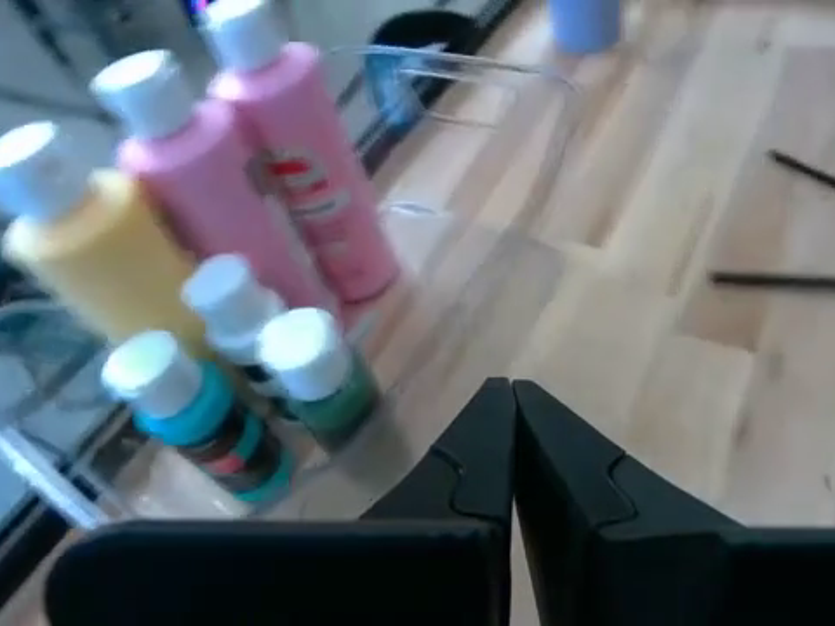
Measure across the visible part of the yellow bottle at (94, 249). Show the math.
True size ≈ 4.9 cm
Endpoints: (57, 296), (141, 192)
Size in pixels = √((141 - 57)² + (296 - 192)²) = 134 px
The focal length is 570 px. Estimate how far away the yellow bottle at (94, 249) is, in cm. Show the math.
Distance from the camera = focal length · true size / size in pixels = 570 · 4.9 / 134 = 20.8 cm
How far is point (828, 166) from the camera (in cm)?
34.2
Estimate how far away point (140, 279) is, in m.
0.218
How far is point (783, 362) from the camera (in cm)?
26.7
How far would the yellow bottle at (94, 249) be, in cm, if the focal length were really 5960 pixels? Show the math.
Distance from the camera = focal length · true size / size in pixels = 5960 · 4.9 / 134 = 217.9 cm
